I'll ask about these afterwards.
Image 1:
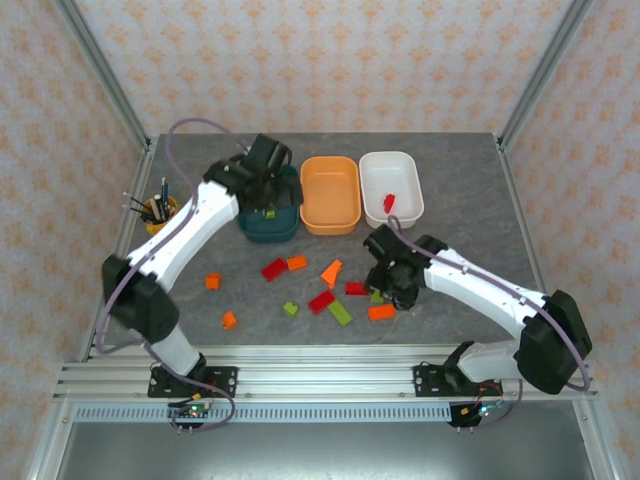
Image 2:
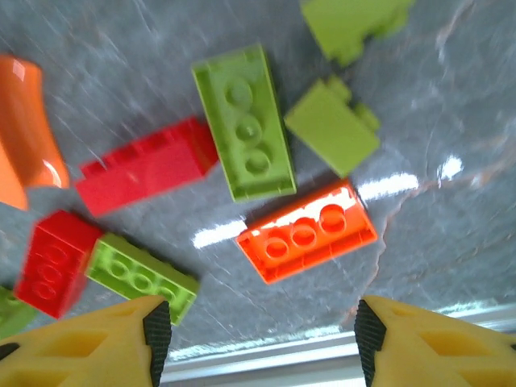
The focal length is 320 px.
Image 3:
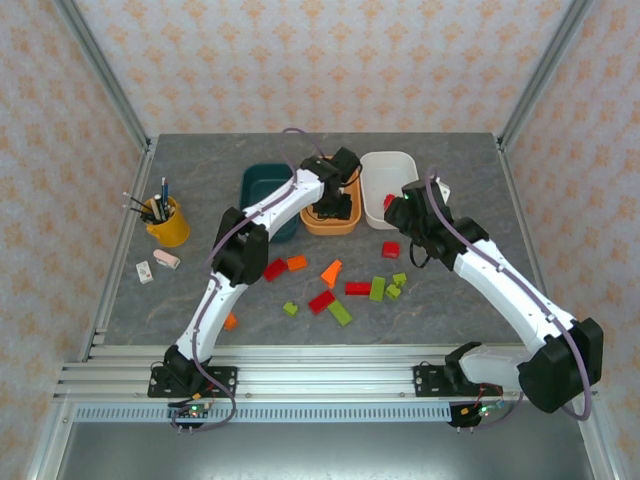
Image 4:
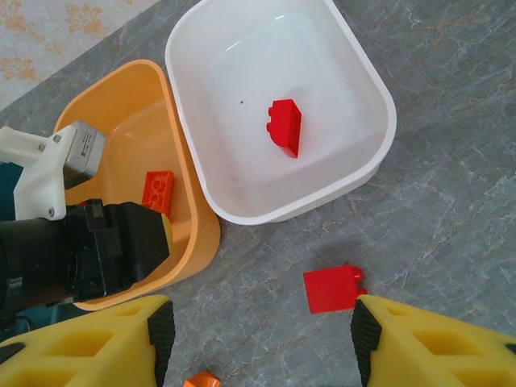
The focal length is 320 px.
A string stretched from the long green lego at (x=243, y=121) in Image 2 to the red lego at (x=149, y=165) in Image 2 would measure 1.8 inches.
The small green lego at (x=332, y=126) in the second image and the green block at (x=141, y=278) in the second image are 5.7 inches apart.
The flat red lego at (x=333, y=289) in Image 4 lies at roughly 9.4 inches from the camera.
